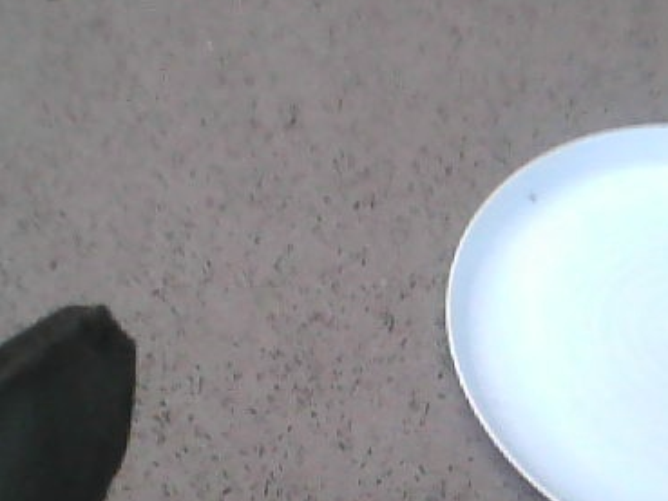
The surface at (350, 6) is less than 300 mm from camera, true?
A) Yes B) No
B) No
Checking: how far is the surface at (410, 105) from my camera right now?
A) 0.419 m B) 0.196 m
A) 0.419 m
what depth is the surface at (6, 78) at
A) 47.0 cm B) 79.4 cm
A) 47.0 cm
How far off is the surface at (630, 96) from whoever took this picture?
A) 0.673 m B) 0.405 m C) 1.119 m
B) 0.405 m
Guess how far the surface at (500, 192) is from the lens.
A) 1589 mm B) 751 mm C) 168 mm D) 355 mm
D) 355 mm
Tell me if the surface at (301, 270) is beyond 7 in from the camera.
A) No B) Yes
B) Yes
